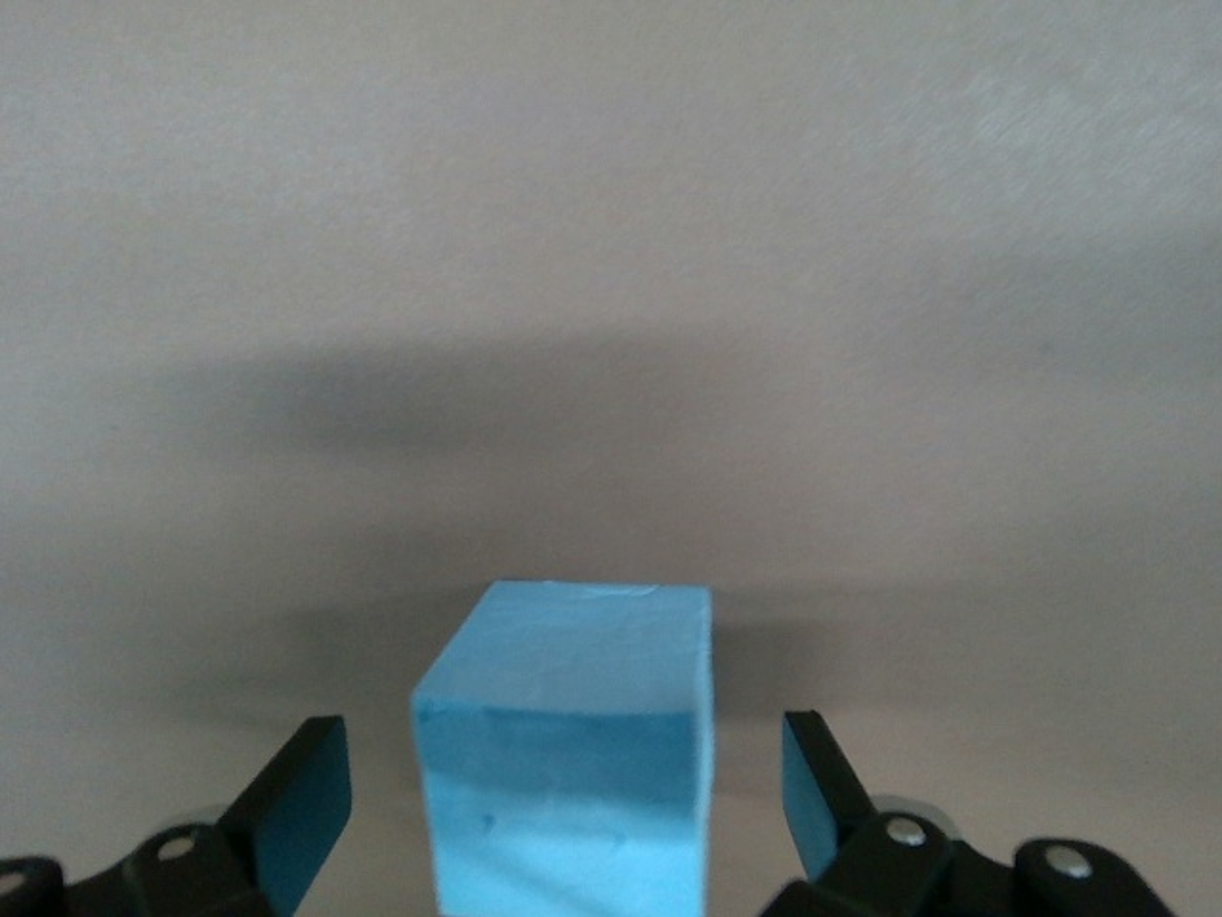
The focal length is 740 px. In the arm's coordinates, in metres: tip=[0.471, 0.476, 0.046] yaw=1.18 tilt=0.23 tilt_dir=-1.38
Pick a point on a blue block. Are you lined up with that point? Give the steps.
Blue block: pixel (566, 744)
Going straight down, the gripper lands at: (567, 730)
Gap right in the image: about 0.005 m
Gap up in the image: about 0.010 m
Image right, in the arm's axes = (cos(yaw), sin(yaw)) = (cos(1.18), sin(1.18)) = (0.381, 0.925)
Image up, in the arm's axes = (-sin(yaw), cos(yaw)) = (-0.925, 0.381)
Move = gap right * image right + gap up * image up = 0.005 * (0.381, 0.925) + 0.010 * (-0.925, 0.381) = (-0.007, 0.008) m
Goal = tip + move = (0.471, 0.476) + (-0.007, 0.008) = (0.464, 0.484) m
Distance to move = sqrt((-0.007)^2 + 0.008^2) = 0.011 m
Lined up (within 0.02 m)? 0.011 < 0.02, so yes
